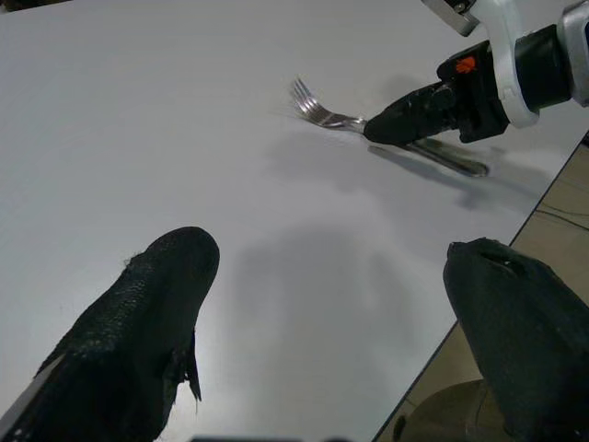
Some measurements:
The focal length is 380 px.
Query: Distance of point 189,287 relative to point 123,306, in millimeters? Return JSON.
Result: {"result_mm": 18}
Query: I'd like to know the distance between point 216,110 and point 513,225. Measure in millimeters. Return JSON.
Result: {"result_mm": 258}
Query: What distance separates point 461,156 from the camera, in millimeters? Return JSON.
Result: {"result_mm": 303}
